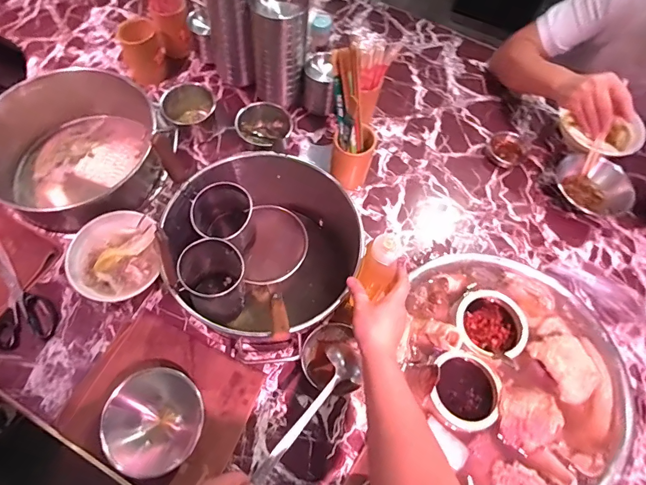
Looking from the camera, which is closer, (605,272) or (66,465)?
(605,272)

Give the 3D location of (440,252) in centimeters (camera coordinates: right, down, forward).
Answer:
(23.4, 2.1, 83.5)

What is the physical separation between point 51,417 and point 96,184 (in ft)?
1.588

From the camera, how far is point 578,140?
3.043 ft

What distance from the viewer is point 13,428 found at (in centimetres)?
145.0

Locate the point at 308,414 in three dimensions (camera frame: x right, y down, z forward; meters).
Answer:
(-0.022, 0.244, 0.571)

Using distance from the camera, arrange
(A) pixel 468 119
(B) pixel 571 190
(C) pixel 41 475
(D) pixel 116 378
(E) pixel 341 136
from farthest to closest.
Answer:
1. (C) pixel 41 475
2. (A) pixel 468 119
3. (B) pixel 571 190
4. (E) pixel 341 136
5. (D) pixel 116 378

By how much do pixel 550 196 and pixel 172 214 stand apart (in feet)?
2.618

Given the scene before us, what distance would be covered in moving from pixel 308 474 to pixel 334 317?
0.848ft

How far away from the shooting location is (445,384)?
2.432 feet

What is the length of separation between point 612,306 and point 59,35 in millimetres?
1442

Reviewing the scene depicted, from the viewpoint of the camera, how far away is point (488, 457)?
0.676m

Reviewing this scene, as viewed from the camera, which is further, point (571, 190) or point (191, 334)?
point (571, 190)

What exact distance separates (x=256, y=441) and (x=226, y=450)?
49 mm

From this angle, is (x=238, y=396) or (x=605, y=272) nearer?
(x=238, y=396)

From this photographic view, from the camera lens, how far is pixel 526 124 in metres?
1.017

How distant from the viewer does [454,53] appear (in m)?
1.111

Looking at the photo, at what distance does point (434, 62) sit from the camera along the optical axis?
1091 mm

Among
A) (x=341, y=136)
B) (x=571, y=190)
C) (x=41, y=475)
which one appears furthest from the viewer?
(x=41, y=475)

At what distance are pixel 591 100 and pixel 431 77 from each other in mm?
382

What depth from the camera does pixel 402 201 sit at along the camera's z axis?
879 mm

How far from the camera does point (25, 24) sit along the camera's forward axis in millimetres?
1029

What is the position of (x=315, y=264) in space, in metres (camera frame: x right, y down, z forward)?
(-0.019, 0.047, 0.861)
